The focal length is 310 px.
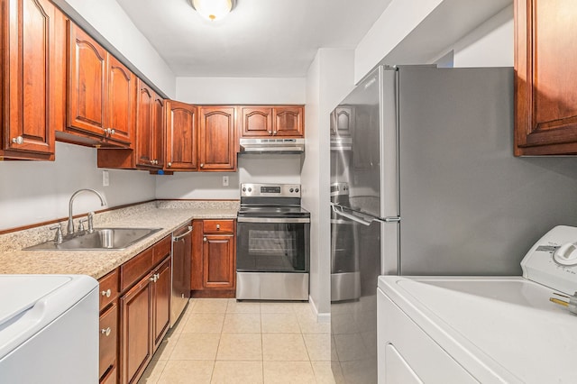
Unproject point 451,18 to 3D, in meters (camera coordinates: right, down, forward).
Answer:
(0.85, -0.91, 1.61)

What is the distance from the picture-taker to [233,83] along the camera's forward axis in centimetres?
356

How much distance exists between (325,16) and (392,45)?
21.7 inches

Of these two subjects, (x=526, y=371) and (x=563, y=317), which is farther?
(x=563, y=317)

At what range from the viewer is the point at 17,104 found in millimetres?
1208

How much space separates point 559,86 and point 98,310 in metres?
1.77

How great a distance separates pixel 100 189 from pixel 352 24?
2.34m

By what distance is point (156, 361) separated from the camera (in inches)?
80.7

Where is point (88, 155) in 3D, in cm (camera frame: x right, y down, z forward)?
(-148, -27, 227)

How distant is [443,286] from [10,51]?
1820mm

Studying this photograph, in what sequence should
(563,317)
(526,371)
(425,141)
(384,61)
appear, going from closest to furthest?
(526,371) < (563,317) < (425,141) < (384,61)

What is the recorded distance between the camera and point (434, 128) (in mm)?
1160

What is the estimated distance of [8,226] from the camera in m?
1.55

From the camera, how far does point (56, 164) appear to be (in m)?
1.92

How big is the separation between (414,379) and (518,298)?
0.42 m

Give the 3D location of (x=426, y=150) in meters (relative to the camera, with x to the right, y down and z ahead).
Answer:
(0.52, -0.16, 1.16)

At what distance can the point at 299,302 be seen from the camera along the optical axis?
3.07m

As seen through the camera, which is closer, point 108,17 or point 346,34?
point 108,17

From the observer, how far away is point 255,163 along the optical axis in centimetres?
367

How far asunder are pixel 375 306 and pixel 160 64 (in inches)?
112

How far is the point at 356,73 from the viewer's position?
2.69m

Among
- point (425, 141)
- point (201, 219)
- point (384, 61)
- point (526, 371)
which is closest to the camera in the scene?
point (526, 371)
